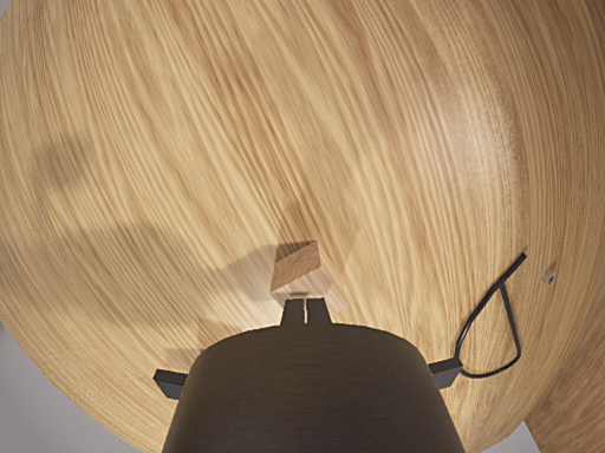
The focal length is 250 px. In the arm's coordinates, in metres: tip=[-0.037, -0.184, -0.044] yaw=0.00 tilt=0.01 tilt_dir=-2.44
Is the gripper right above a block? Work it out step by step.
Block: pixel (308, 278)
Where the gripper would land: (305, 299)
Offset right in the picture ≈ 0.002 m
Offset up in the picture ≈ 0.013 m
Picture right, in the arm's axes = (cos(yaw), sin(yaw)) = (cos(0.00), sin(0.00)) = (1.000, 0.000)
Picture up, in the arm's axes = (-sin(yaw), cos(yaw)) = (0.000, 1.000)
Move = offset right × picture right + offset up × picture up = 0.002 × (1.000, 0.000) + 0.013 × (0.000, 1.000) = (0.002, 0.013) m
New position = tip + move = (-0.037, -0.184) + (0.002, 0.013) = (-0.035, -0.171) m
Length of the move = √(0.002² + 0.013²) = 0.013 m
Lined up (within 0.02 m)? 0.013 < 0.02, so yes
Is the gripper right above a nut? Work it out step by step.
Nut: pixel (548, 277)
Where the gripper would land: (305, 299)
Offset right in the picture ≈ 0.251 m
Offset up in the picture ≈ -0.034 m, after correcting for the viewing angle (in raw pixels, the point is above the landing spot)
Picture right, in the arm's axes = (cos(yaw), sin(yaw)) = (cos(0.00), sin(0.00)) = (1.000, 0.000)
Picture up, in the arm's axes = (-sin(yaw), cos(yaw)) = (0.000, 1.000)
Move = offset right × picture right + offset up × picture up = 0.251 × (1.000, 0.000) + (-0.034) × (0.000, 1.000) = (0.251, -0.034) m
New position = tip + move = (-0.037, -0.184) + (0.251, -0.034) = (0.214, -0.218) m
Length of the move = √(0.251² + (-0.034)²) = 0.253 m
Lined up (within 0.02 m)? 0.253 ≥ 0.02, so no
